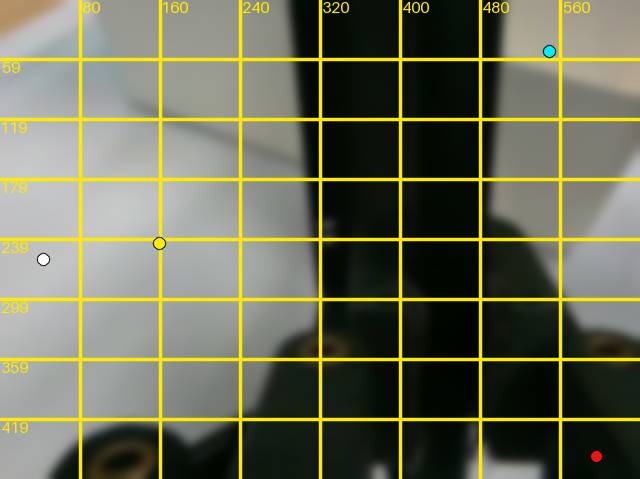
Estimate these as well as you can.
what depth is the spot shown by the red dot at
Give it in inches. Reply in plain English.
About 2.3 in from the camera.

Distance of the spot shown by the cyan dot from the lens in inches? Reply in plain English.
Approximately 11.3 in.

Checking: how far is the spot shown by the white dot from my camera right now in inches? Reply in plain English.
Approximately 10.4 in.

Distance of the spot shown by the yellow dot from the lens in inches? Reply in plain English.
Its depth is about 10.6 in.

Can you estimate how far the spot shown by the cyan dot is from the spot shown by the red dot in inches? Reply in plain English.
Best guess: 10.8 in.

